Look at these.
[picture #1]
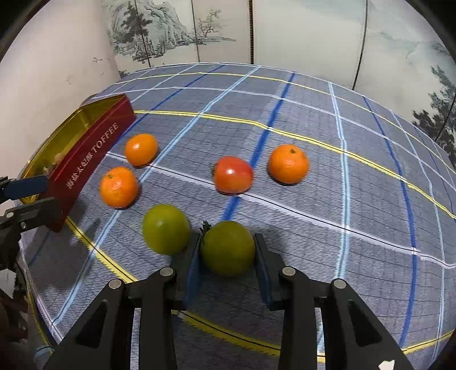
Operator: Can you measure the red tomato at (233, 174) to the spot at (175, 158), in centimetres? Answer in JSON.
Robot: {"answer_cm": 8.5}
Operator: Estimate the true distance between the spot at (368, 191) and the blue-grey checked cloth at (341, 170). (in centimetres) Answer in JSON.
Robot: {"answer_cm": 4.1}
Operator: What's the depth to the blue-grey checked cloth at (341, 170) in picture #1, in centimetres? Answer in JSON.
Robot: {"answer_cm": 16.6}
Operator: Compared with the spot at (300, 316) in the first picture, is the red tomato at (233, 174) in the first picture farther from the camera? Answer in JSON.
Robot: {"answer": true}
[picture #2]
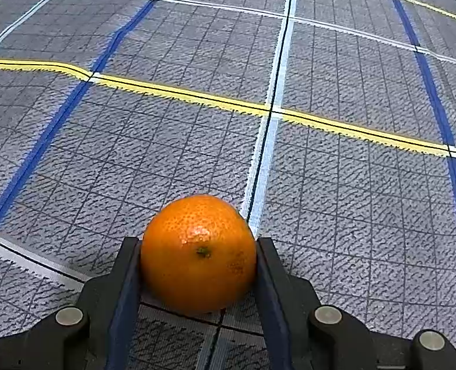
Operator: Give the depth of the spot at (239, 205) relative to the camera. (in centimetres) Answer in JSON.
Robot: {"answer_cm": 14.7}
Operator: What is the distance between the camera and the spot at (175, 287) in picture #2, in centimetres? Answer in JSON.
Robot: {"answer_cm": 10.4}
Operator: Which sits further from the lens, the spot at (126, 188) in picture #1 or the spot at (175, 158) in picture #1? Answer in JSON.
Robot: {"answer": "spot at (175, 158) in picture #1"}
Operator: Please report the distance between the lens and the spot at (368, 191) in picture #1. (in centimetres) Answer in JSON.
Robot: {"answer_cm": 14.8}
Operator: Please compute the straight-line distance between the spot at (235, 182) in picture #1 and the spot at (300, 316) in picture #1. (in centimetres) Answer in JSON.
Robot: {"answer_cm": 10.8}
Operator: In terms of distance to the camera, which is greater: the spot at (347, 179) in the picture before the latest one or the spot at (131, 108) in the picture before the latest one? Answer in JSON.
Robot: {"answer": "spot at (131, 108) in the picture before the latest one"}
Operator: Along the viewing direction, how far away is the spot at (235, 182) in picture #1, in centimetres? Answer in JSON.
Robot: {"answer_cm": 13.9}
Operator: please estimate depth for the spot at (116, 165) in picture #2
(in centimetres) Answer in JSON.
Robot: {"answer_cm": 15.5}
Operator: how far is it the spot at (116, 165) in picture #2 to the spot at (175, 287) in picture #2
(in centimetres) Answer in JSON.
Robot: {"answer_cm": 7.3}
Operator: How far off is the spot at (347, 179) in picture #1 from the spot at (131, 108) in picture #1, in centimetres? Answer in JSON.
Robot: {"answer_cm": 33.1}
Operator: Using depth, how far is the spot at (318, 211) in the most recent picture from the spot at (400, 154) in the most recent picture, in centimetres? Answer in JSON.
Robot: {"answer_cm": 6.0}
